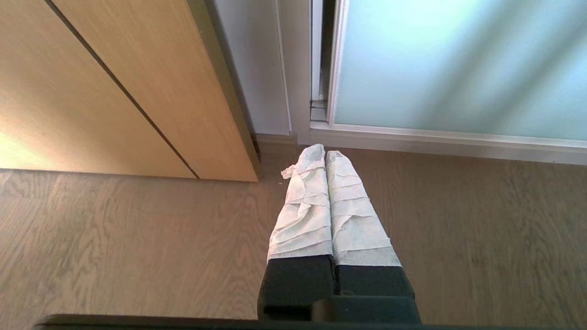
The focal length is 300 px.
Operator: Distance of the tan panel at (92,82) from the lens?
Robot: Roughly 41.6 cm
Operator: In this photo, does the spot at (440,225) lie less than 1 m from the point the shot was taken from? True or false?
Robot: True
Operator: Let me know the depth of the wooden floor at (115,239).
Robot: Roughly 67.6 cm
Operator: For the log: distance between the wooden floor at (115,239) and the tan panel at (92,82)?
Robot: Roughly 40.0 cm
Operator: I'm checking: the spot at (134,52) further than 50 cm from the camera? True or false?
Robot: False
